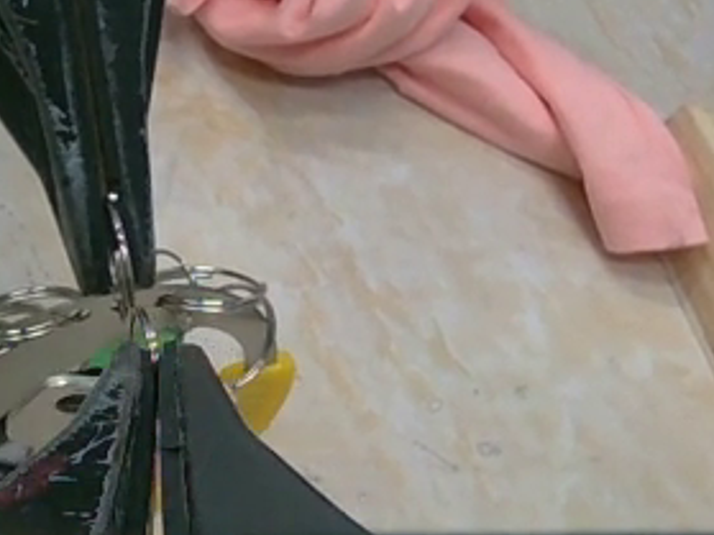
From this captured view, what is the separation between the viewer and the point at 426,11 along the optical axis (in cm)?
46.6

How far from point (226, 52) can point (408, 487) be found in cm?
21.1

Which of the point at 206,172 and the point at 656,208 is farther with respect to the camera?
the point at 656,208

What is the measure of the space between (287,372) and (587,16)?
0.502 m

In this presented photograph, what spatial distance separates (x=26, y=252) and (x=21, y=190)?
0.027 m

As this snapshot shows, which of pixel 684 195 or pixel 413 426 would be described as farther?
pixel 684 195

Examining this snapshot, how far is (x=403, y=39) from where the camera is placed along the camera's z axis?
46.7 cm

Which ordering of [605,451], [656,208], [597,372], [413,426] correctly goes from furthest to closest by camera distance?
[656,208] → [597,372] → [605,451] → [413,426]

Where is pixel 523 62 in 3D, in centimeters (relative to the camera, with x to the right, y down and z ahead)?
(8.1, -10.3, 51.7)

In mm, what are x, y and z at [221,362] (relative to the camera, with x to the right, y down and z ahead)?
(-27, 19, 201)

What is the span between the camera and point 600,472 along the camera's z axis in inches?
16.29

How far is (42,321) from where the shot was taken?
17.4 centimetres

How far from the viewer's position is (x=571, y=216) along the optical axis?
0.512 meters

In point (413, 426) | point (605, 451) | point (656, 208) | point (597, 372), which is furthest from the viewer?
point (656, 208)

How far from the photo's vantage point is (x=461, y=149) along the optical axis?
49.9cm

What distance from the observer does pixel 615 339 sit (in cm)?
47.1

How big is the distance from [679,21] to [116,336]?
637 mm

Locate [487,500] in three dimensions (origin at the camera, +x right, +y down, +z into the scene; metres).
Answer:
(0.045, 0.083, 0.375)

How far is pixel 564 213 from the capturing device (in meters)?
0.511

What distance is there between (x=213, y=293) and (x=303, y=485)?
0.308 ft

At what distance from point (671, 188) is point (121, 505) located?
0.446 m

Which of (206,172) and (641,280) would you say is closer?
(206,172)

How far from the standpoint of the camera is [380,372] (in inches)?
15.11
